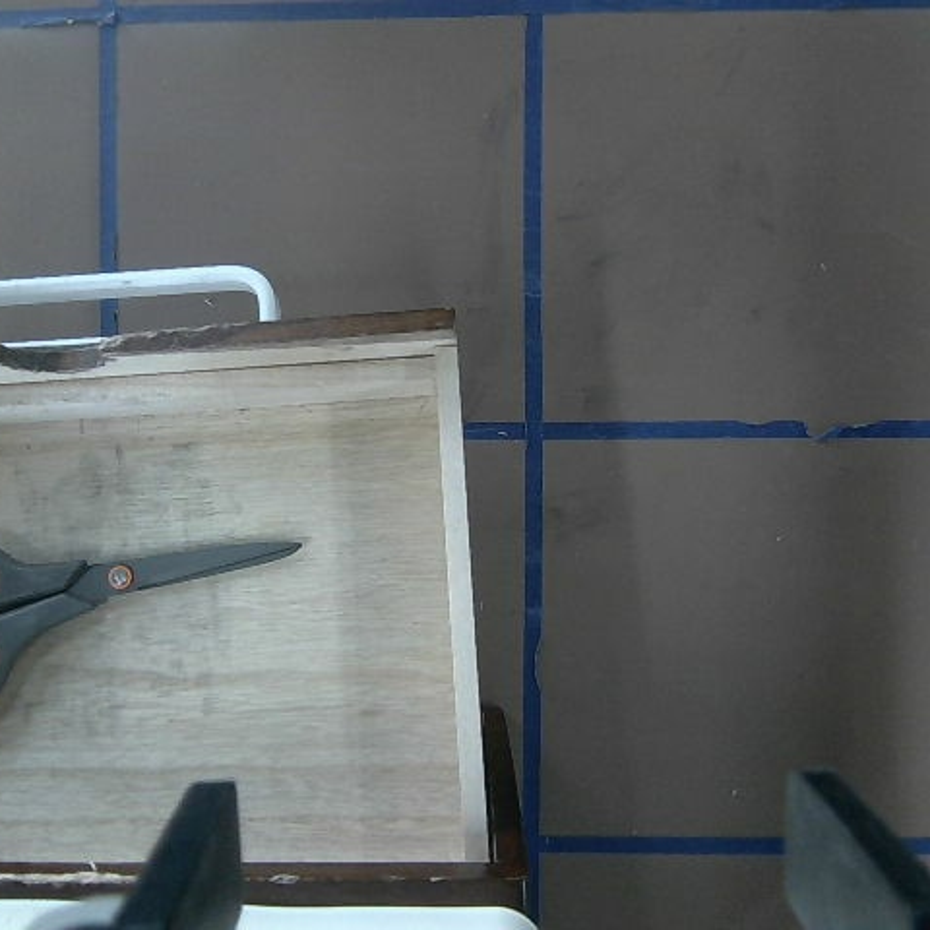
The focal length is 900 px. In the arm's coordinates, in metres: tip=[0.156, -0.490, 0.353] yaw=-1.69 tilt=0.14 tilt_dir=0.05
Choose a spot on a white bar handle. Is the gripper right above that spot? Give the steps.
White bar handle: at (214, 279)
Where the gripper would land: (482, 588)
Gap right in the picture ≈ -0.111 m
Gap up in the picture ≈ 0.146 m
Picture right, in the arm's axes = (cos(yaw), sin(yaw)) = (cos(-1.69), sin(-1.69)) = (-0.119, -0.993)
Picture up, in the arm's axes = (-sin(yaw), cos(yaw)) = (0.993, -0.119)
Move = gap right × picture right + gap up × picture up = -0.111 × (-0.119, -0.993) + 0.146 × (0.993, -0.119) = (0.158, 0.093) m
Target = tip + move = (0.156, -0.490) + (0.158, 0.093) = (0.314, -0.397) m
Distance to move = √(0.158² + 0.093²) = 0.183 m
Lined up (within 0.02 m)? 0.183 ≥ 0.02, so no
